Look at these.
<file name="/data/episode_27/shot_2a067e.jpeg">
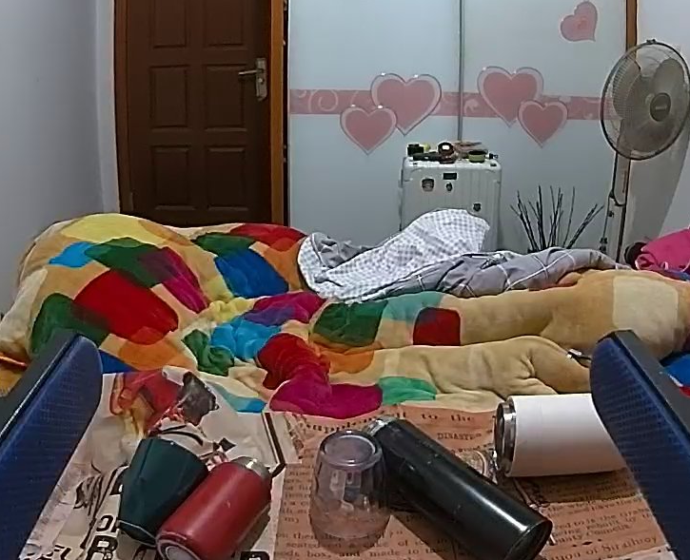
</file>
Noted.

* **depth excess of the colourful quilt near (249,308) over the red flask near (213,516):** 68 centimetres
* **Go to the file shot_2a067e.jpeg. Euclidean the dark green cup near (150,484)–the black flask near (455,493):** 26 centimetres
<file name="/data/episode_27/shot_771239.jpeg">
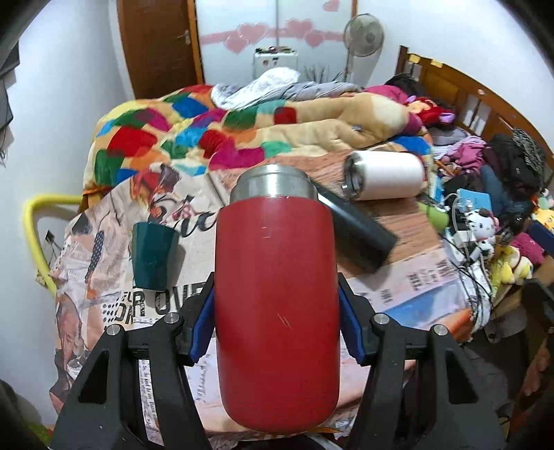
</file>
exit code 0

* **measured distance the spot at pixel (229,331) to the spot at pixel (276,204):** 6 centimetres
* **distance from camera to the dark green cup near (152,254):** 24 centimetres
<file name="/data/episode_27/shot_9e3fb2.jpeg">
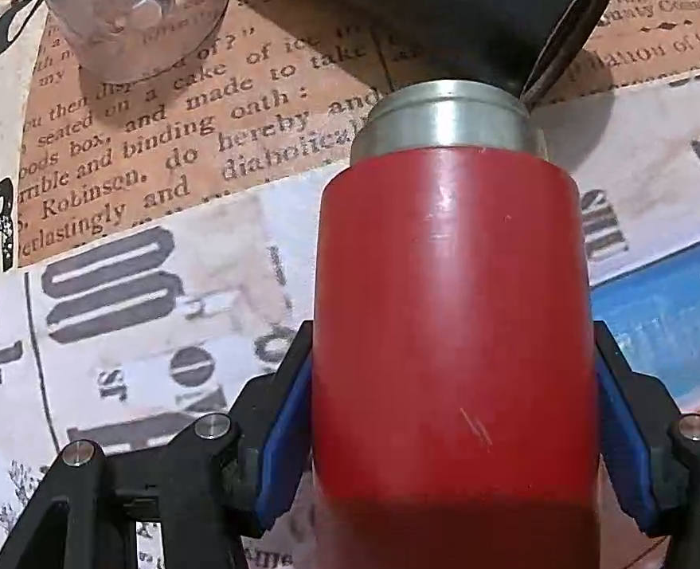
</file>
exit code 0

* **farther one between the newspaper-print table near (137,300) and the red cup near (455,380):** the newspaper-print table
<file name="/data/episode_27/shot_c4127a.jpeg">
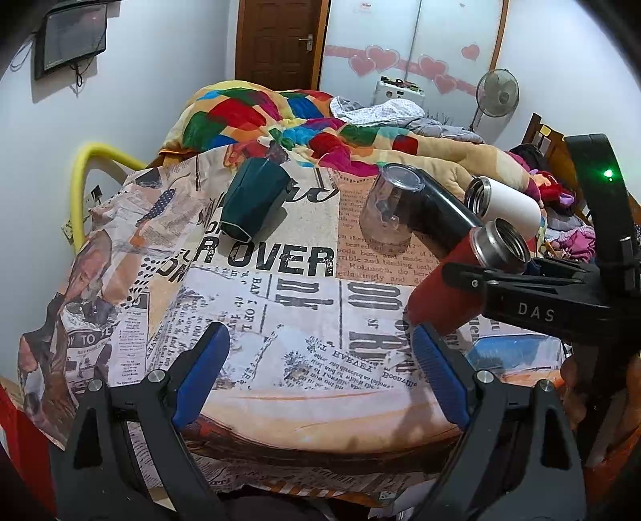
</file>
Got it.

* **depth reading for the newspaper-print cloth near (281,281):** 26 centimetres
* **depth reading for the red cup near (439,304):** 18 centimetres
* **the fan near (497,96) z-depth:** 113 centimetres
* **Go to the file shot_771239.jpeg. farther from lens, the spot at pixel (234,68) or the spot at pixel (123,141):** the spot at pixel (234,68)
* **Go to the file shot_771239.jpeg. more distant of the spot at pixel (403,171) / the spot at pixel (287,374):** the spot at pixel (403,171)
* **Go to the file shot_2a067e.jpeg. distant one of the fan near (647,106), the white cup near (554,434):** the fan
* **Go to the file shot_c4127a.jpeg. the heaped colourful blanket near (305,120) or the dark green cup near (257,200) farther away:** the heaped colourful blanket
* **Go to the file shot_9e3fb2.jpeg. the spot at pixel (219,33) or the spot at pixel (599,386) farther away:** the spot at pixel (219,33)
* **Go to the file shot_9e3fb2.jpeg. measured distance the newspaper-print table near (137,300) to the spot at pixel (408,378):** 11 centimetres
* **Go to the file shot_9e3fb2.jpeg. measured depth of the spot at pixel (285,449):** 9 centimetres
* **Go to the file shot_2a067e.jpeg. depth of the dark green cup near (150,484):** 48 centimetres
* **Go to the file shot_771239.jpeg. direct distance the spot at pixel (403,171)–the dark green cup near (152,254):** 39 centimetres
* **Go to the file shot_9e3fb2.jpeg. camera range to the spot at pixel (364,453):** 8 centimetres
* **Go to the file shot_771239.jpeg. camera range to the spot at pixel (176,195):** 45 centimetres
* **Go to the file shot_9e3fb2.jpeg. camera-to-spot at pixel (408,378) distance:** 8 centimetres
